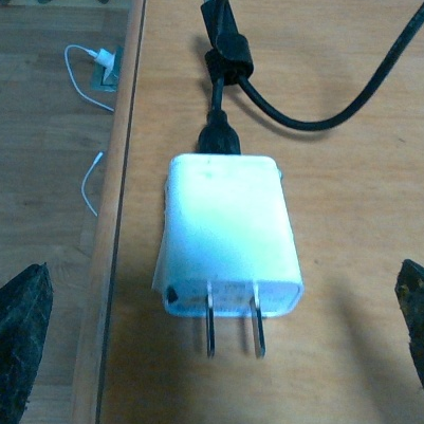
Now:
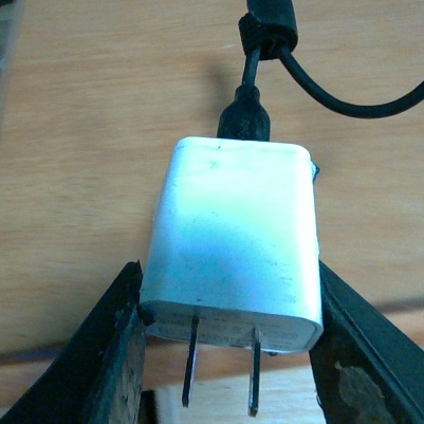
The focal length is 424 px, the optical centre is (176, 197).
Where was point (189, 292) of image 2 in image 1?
moved
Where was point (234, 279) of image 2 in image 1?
moved
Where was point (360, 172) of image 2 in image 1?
out of view
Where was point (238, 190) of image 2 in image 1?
moved
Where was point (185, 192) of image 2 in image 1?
moved
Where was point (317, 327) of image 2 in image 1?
on the gripper
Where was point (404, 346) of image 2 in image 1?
on the gripper
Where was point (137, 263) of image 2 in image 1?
on the gripper
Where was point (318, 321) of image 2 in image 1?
on the gripper
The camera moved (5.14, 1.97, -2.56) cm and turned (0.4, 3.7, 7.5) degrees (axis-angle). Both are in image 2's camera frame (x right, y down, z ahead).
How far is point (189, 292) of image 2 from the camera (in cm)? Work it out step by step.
Same point in image 1: it moved, so can't triangulate
Estimated depth ~ 8.0 cm
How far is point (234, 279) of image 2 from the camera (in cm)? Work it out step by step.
Same point in image 1: it moved, so can't triangulate
Estimated depth ~ 8.1 cm
